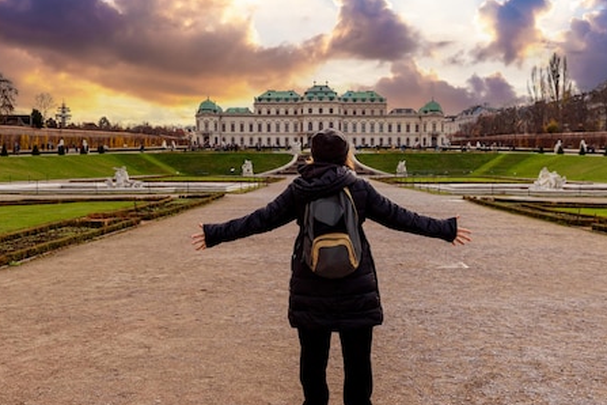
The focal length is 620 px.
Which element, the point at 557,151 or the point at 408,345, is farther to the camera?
the point at 557,151

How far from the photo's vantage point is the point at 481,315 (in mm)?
8107

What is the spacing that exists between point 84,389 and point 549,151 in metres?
77.0

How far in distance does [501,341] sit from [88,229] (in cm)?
1333

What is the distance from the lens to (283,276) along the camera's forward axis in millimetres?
10826

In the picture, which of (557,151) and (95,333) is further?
(557,151)

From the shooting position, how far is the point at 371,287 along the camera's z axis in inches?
170

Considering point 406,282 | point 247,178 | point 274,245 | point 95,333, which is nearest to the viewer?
point 95,333

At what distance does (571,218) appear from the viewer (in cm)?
1962

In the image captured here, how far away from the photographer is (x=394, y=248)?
1420 centimetres

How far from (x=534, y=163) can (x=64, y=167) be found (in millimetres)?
45828

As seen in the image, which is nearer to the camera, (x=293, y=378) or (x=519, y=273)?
(x=293, y=378)

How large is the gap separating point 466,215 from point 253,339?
619 inches

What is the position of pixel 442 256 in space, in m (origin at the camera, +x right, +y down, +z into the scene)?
(2.95, 1.14, 13.08)

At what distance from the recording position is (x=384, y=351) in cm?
660

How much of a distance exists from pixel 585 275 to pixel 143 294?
7.64 meters

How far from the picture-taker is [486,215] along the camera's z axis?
21690 mm

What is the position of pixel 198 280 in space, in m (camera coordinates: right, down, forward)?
(-1.77, 1.33, 10.57)

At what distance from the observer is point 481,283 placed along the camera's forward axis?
10226 mm

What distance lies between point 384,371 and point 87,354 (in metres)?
3.13

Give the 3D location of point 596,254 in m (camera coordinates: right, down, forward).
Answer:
(6.37, 1.14, 13.27)

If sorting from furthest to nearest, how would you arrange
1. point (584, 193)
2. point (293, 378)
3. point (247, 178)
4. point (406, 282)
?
point (247, 178), point (584, 193), point (406, 282), point (293, 378)

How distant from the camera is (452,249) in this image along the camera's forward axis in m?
14.0
